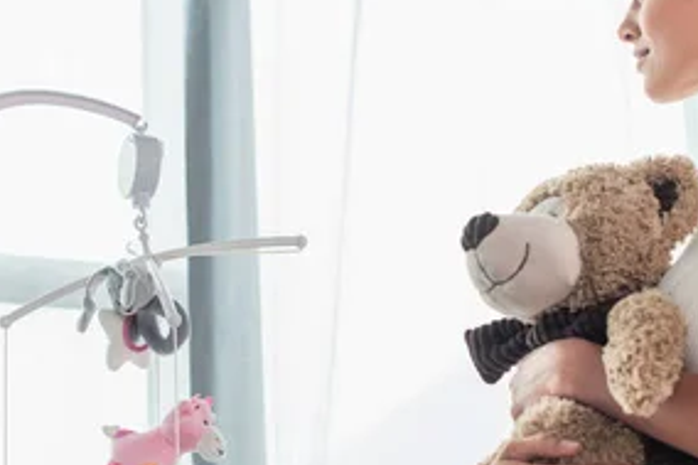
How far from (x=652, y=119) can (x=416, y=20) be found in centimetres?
35

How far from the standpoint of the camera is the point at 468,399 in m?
2.23

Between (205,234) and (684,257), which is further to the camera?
(205,234)

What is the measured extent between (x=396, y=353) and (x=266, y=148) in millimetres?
274

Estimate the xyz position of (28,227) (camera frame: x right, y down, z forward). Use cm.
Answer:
(-34, -1, 208)

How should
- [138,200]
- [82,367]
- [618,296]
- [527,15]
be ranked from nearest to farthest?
[618,296] < [138,200] < [82,367] < [527,15]

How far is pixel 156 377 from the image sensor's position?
2052 millimetres

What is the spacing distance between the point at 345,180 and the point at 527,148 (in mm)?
269

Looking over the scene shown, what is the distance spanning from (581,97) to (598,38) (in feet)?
0.28

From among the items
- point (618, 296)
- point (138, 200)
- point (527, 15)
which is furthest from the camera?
point (527, 15)

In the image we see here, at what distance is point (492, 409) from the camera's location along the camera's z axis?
7.32 ft

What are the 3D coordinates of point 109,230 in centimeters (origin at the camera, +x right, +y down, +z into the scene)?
(-26, 0, 210)

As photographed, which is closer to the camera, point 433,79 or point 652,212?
point 652,212

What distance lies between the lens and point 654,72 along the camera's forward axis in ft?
4.59

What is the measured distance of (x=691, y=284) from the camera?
4.16 feet

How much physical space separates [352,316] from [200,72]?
0.32m

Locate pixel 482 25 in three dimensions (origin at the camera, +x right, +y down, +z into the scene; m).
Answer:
(0.16, -0.25, 2.35)

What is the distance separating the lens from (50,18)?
2.13 meters

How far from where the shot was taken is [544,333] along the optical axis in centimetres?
130

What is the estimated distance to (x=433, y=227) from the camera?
2.25 m

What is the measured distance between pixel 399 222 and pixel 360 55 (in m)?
0.20

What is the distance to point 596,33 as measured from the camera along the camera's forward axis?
7.97 feet

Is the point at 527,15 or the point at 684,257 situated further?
the point at 527,15
